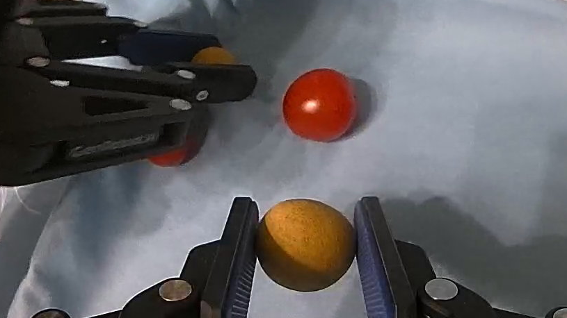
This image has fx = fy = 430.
Set the gripper width for the larger tomato seen at (319, 105): how wide is it? (Unit: m)
Answer: 0.033 m
Compute the depth of the larger tomato seen at (319, 105) in camera coordinates. (Unit: m)
Answer: 0.174 m
